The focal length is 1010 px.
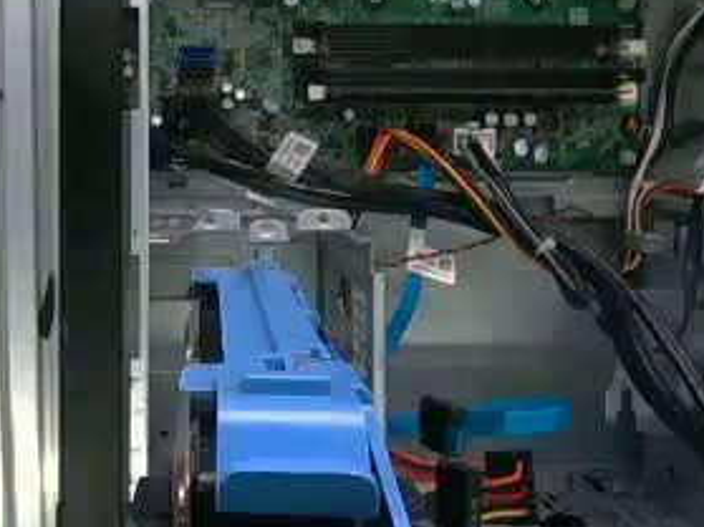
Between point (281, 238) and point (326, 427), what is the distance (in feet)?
0.668

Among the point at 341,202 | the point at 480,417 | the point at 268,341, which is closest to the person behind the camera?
the point at 268,341

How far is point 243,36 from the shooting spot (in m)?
0.454

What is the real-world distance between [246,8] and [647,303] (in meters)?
0.213

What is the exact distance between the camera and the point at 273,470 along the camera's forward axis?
4.60 inches

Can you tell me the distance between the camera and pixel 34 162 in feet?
1.519

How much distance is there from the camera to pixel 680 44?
1.583 feet

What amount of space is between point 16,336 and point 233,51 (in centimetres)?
17.2

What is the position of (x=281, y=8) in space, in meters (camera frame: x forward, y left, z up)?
(0.456, 0.032, 0.118)

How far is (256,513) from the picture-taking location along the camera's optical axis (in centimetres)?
11.6

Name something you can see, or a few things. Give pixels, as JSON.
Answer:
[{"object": "thin light-blue cable", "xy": [402, 311]}]

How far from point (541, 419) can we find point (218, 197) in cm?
20.1

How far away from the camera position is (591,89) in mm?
470

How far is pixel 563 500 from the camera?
1.626 feet

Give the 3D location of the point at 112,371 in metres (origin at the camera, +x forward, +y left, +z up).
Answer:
(0.304, 0.073, -0.033)

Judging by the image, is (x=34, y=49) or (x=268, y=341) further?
(x=34, y=49)

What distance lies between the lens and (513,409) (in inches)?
12.50

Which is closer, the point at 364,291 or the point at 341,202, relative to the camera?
the point at 364,291
